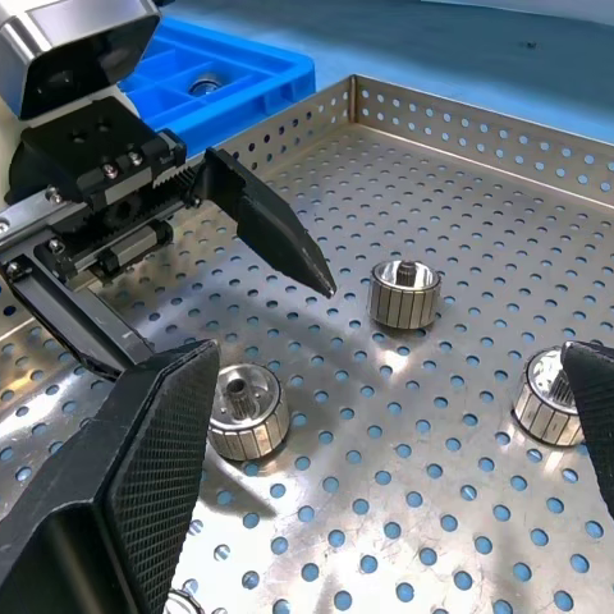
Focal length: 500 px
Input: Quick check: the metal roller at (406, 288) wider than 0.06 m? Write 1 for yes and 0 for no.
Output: 0
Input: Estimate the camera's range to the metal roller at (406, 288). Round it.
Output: The camera is separated from the metal roller at (406, 288) by 24 cm.
